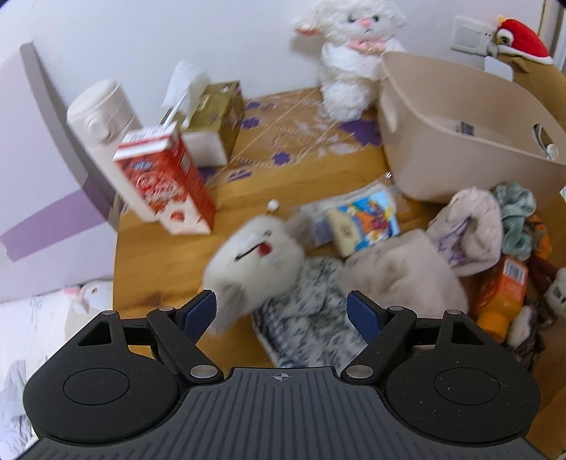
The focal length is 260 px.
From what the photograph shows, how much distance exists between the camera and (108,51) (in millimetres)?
282

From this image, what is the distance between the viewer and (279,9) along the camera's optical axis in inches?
12.22

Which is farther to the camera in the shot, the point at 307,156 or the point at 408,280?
the point at 307,156

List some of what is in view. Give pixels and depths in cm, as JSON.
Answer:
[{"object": "white bottle", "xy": [103, 116], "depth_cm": 17.8}, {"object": "colourful card pack", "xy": [364, 219], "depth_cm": 24.7}, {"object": "gold tissue box", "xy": [216, 120], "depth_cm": 31.0}, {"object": "patterned dress", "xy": [315, 318], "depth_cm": 20.9}, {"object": "pale knit cloth", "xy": [471, 230], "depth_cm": 19.2}, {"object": "red carton", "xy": [166, 184], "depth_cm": 22.2}]

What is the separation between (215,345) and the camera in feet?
0.76

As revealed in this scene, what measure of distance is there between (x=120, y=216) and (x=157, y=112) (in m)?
0.22

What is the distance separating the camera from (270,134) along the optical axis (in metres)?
0.38

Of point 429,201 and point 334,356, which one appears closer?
point 334,356

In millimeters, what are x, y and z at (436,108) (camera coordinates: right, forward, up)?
(253, 342, 201)

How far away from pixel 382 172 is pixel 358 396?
315 mm

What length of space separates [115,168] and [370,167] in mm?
304

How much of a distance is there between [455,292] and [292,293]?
0.453ft

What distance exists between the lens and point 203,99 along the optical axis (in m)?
0.33

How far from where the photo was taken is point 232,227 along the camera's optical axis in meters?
0.30

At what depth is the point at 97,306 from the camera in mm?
492

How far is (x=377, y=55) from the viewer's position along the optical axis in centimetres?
29.8

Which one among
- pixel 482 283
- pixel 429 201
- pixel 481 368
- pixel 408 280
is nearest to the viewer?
pixel 481 368

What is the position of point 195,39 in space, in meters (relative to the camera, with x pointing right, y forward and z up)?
(-0.138, 0.324, 0.306)
